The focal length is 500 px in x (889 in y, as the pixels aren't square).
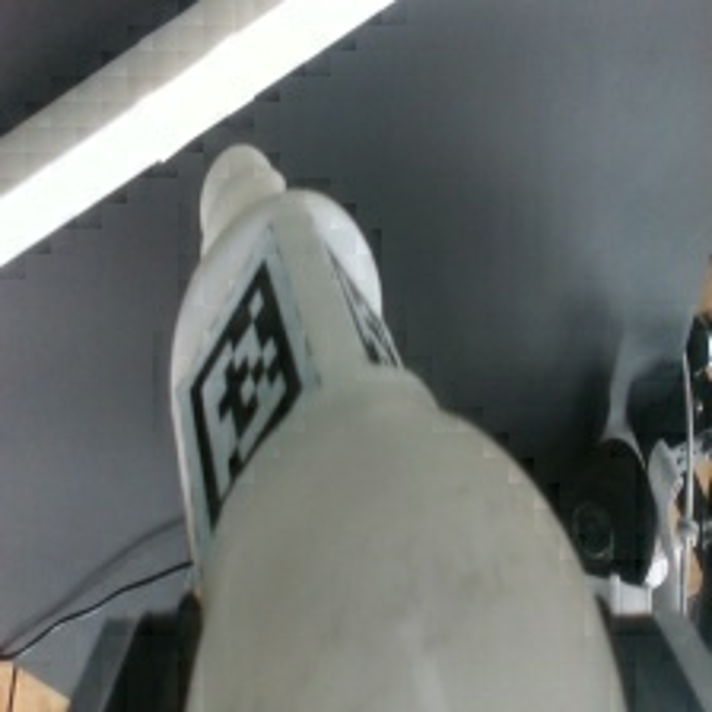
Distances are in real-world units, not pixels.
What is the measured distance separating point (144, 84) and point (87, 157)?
0.035 metres

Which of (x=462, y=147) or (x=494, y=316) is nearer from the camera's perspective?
(x=462, y=147)

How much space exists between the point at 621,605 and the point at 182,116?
1.672 feet

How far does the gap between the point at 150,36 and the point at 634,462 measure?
522 mm

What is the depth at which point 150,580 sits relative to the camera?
485mm

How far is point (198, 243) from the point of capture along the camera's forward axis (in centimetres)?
31.8

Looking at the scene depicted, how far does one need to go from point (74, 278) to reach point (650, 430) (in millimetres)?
573

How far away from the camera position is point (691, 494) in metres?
0.514

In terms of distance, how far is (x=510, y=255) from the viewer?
397 mm

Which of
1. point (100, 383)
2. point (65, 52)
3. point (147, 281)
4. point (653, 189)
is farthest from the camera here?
point (653, 189)

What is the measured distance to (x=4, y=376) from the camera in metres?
0.333

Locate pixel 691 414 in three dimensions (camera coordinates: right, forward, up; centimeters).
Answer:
(35.2, 53.7, -3.9)

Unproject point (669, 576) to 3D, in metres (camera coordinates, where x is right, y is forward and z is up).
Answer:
(0.318, 0.520, -0.132)

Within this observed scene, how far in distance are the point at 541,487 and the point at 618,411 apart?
98 mm

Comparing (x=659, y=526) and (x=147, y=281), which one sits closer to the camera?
(x=147, y=281)

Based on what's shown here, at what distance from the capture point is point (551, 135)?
0.349 meters

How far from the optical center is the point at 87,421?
1.210 feet

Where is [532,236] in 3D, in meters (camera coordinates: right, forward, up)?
(0.134, 0.393, 0.050)

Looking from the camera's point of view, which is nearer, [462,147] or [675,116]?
[462,147]

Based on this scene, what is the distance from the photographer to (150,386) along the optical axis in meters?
0.367

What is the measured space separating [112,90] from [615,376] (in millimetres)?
483

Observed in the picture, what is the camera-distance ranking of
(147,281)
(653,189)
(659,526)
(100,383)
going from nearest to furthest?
(147,281), (100,383), (653,189), (659,526)

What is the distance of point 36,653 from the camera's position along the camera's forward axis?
1.615 feet
